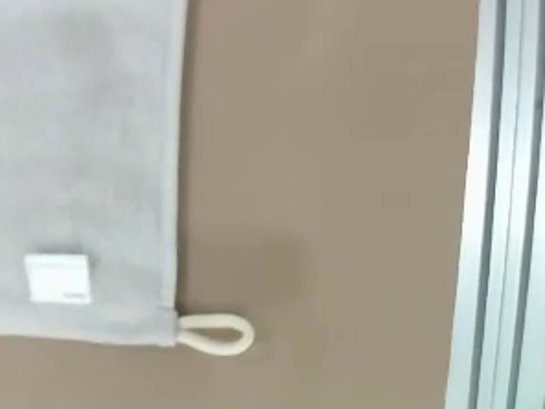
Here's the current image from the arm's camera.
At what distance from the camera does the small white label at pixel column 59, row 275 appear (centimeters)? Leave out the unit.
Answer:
31.3
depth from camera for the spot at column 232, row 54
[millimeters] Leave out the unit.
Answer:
298
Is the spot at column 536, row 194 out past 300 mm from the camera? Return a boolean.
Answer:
true
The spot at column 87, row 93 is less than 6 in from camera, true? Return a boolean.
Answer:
false
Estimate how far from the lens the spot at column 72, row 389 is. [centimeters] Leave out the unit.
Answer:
31.9
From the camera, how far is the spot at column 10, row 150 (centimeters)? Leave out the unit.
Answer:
30.7
